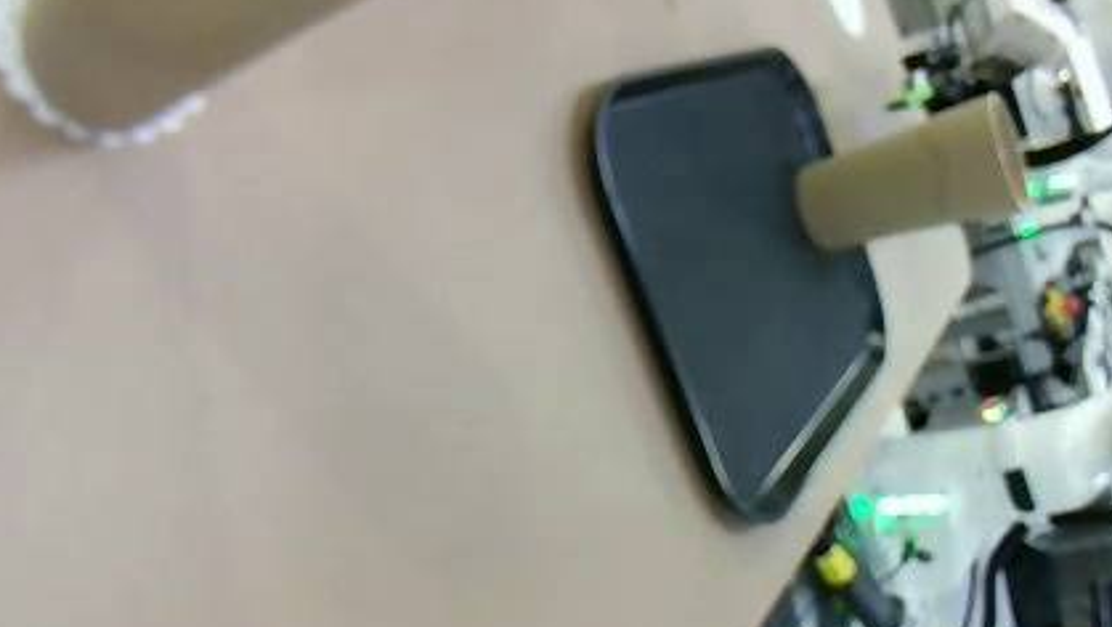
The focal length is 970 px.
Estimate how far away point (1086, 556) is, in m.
3.48
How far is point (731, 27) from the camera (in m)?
0.68
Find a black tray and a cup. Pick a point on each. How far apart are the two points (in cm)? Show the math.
Black tray: at (763, 320), depth: about 61.6 cm
Cup: at (951, 168), depth: about 63.7 cm
Offset in the image plane: about 16.8 cm
Depth offset = 63.7 - 61.6 = 2.1 cm
Distance = sqrt(offset in the image plane^2 + depth offset^2) = sqrt(16.8^2 + 2.1^2) = 16.9 cm
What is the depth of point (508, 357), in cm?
40.4
